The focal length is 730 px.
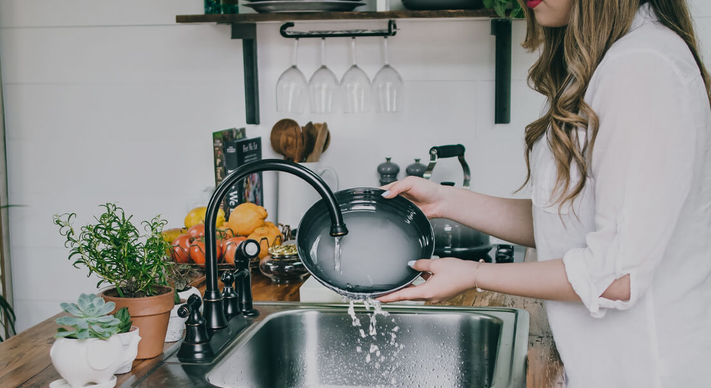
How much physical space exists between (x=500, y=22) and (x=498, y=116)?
0.28 m

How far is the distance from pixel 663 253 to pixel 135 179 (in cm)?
191

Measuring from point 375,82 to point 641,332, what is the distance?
1.30 metres

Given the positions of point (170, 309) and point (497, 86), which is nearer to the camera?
point (170, 309)

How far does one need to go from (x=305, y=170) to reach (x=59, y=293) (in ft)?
5.85

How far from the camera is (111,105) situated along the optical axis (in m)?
2.48

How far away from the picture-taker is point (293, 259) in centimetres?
176

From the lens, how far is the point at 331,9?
2.06 m

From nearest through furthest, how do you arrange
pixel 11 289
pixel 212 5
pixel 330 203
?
pixel 330 203
pixel 212 5
pixel 11 289

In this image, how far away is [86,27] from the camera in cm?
246

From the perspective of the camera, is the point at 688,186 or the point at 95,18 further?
the point at 95,18

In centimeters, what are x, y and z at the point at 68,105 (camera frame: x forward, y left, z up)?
(251, 97, 30)

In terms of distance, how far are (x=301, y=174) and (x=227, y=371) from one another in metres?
0.36

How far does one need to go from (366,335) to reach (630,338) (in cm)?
56

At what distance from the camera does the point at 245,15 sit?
2.13 m

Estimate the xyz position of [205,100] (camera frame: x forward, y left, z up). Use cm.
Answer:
(242, 49, 31)

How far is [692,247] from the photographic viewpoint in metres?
1.05

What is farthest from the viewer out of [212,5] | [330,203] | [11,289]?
[11,289]

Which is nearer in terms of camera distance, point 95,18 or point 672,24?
point 672,24

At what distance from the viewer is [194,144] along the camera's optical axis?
2452 millimetres

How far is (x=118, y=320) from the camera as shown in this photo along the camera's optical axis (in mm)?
1076

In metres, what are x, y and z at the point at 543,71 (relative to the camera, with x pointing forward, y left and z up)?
(1.31, -0.34, 0.22)

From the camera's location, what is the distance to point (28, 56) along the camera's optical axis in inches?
98.5
